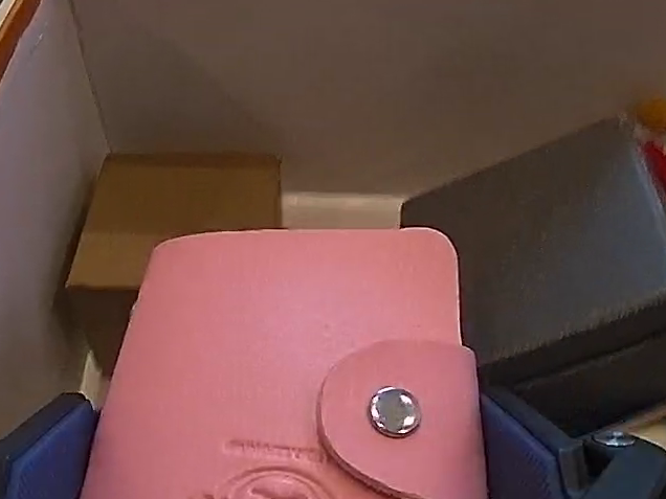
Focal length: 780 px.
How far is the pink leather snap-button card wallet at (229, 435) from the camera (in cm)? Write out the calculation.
Physical size ~ 6.7 cm
Endpoints: (93, 440), (481, 428)
Apparent size = sqrt((481 - 93)**2 + (440 - 428)**2) = 388 px
Depth = focal length * physical size / apparent size = 780 * 6.7 / 388 = 13.5 cm
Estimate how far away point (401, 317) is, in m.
0.142
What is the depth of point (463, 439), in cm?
12.4
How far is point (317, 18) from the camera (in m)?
0.261
